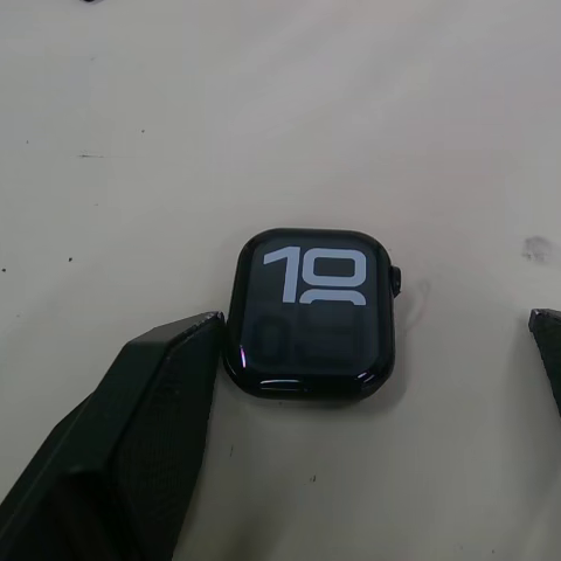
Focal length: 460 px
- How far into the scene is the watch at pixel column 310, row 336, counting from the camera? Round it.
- 3 in
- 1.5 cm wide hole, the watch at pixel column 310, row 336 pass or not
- Nope
